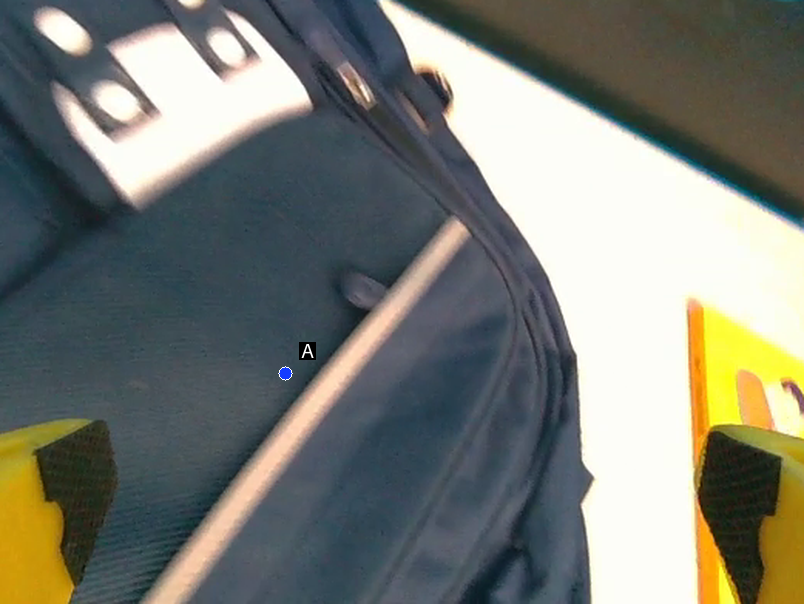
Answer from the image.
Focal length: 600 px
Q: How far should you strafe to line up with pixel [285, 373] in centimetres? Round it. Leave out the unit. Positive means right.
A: -4
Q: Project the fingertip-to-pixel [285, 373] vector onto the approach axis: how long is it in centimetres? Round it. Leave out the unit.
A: 11
